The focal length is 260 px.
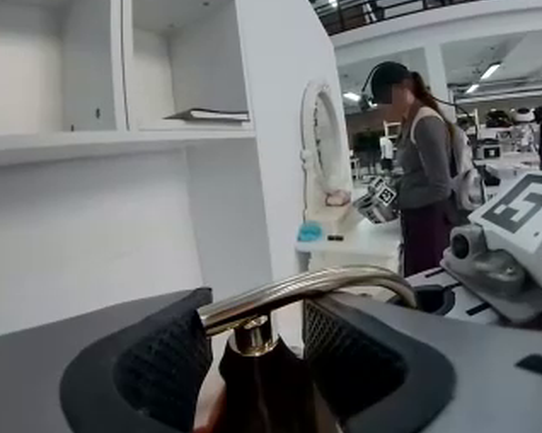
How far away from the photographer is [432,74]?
9.389ft

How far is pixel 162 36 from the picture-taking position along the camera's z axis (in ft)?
1.76

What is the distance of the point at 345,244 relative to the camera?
46.22 inches

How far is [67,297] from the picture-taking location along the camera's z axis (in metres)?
0.43

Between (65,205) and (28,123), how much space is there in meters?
0.17

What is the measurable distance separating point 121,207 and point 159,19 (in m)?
0.46

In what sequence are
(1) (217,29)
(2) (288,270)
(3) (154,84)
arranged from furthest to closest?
(2) (288,270) > (3) (154,84) > (1) (217,29)

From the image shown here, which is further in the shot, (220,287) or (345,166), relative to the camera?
(345,166)

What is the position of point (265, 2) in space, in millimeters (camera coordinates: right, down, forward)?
(-17, -1038, 985)

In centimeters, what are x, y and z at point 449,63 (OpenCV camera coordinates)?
(313.5, -246.6, 344.2)

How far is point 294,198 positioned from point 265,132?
0.38 metres

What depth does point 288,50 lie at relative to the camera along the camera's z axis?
3.931 ft

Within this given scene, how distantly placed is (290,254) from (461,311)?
1100 mm

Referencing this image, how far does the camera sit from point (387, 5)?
9.997 feet

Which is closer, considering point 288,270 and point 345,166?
point 288,270

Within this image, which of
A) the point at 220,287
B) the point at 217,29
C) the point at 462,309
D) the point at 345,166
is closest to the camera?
the point at 462,309

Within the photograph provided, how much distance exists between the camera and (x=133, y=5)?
0.38m

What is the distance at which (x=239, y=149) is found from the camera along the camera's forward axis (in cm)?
56.0

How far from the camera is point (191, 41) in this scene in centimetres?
51.9

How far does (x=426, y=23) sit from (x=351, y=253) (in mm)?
3649

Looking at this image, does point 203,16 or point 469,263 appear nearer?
point 469,263

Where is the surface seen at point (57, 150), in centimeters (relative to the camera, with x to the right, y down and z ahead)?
(-27.7, -7.4, 26.4)

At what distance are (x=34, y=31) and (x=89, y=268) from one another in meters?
0.50
